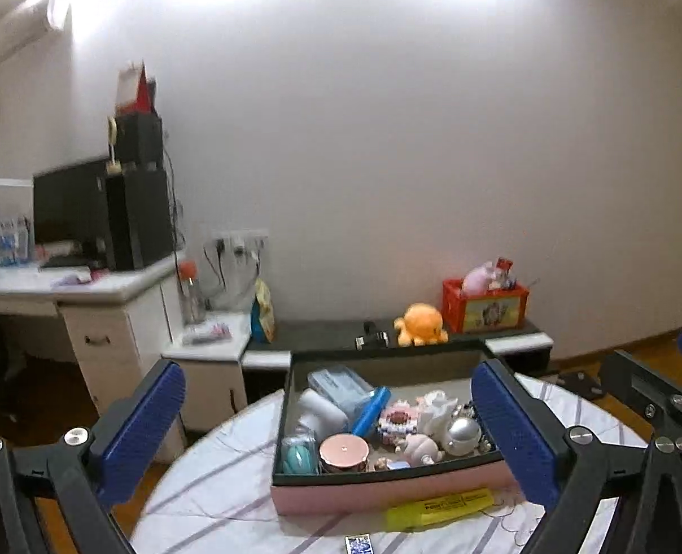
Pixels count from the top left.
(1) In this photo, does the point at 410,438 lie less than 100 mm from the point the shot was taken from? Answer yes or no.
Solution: no
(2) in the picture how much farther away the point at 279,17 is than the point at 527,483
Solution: 1067 mm
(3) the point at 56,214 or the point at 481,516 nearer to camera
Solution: the point at 481,516
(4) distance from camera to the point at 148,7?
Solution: 1072 mm
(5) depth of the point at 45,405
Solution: 1251 mm
